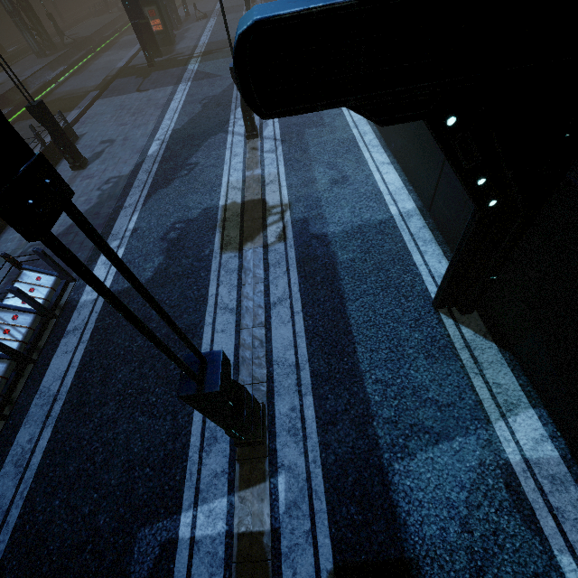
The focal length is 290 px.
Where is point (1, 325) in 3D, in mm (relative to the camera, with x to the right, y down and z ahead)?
(-6555, 834, 6586)

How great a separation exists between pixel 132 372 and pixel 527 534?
6995 millimetres

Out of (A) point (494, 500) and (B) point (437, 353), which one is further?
(B) point (437, 353)

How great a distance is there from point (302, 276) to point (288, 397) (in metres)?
2.90

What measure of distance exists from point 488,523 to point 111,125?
796 inches

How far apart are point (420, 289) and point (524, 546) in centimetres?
425

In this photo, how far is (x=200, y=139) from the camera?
1259cm

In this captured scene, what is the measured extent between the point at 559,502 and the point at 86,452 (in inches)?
294

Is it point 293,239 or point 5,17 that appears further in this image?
point 5,17

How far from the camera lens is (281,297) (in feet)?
22.1

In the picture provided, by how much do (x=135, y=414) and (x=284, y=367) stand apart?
2958 mm

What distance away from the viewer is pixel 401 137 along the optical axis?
8.79 metres

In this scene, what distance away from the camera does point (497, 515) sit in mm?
3971

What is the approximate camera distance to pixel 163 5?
2358cm

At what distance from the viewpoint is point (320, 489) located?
174 inches

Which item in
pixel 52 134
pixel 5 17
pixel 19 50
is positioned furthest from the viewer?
pixel 5 17

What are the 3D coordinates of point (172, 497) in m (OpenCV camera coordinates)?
(-1.85, 3.32, 4.61)

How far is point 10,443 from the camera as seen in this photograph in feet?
18.0

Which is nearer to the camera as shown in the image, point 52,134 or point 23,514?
point 23,514

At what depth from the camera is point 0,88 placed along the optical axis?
23641 mm

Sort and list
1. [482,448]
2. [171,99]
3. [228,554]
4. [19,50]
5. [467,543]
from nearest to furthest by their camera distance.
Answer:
[467,543] → [228,554] → [482,448] → [171,99] → [19,50]

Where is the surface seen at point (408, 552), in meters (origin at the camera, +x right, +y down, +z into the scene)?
(1.60, 3.52, 3.87)

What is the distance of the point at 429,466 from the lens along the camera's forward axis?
4406mm
